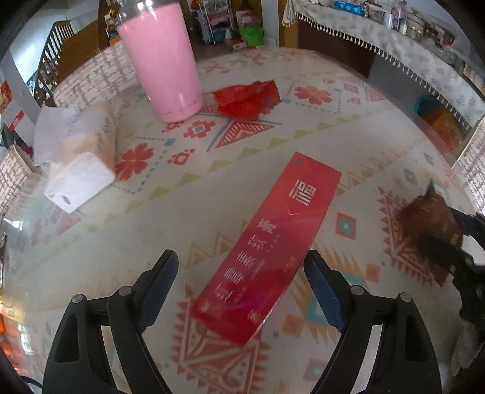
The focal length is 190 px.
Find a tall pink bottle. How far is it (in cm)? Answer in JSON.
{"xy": [160, 68], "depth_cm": 13.9}
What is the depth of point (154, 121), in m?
0.22
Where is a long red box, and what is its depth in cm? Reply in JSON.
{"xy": [243, 292], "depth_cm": 9.7}
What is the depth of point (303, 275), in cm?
11.7
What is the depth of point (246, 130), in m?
0.19
